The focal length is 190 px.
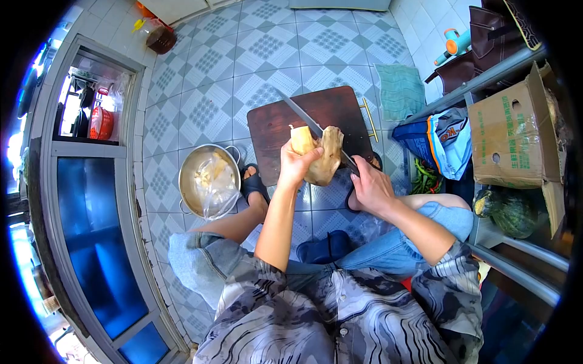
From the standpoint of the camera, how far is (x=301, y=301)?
31.1 cm

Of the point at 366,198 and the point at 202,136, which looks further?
the point at 202,136

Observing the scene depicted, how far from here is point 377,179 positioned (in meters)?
0.356

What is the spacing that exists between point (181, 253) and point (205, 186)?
431mm

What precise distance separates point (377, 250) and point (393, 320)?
0.250 metres

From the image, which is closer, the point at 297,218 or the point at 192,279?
the point at 192,279

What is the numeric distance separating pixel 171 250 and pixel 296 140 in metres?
0.349

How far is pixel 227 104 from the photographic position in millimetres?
728

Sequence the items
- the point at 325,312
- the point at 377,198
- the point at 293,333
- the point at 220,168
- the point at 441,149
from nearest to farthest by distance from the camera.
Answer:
the point at 293,333 < the point at 325,312 < the point at 377,198 < the point at 441,149 < the point at 220,168

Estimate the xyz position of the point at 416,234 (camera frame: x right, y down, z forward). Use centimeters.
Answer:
(23.4, 9.1, 29.8)

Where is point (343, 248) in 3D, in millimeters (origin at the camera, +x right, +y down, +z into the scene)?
(175, 221, 638)

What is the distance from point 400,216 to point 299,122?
389mm

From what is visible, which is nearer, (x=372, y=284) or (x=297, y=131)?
(x=372, y=284)

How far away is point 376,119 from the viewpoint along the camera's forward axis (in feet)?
2.216

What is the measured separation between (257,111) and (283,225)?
378 mm

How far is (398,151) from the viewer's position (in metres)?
0.679

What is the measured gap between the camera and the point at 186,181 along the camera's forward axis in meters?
0.719

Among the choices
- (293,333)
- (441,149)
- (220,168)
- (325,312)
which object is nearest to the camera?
(293,333)

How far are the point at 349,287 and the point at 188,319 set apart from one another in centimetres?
122.8

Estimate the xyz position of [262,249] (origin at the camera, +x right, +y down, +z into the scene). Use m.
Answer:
(-0.069, 0.131, 0.376)

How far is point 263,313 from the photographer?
0.252 meters

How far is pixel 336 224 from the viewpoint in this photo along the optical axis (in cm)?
72.2

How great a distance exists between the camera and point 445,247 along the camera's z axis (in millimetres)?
246
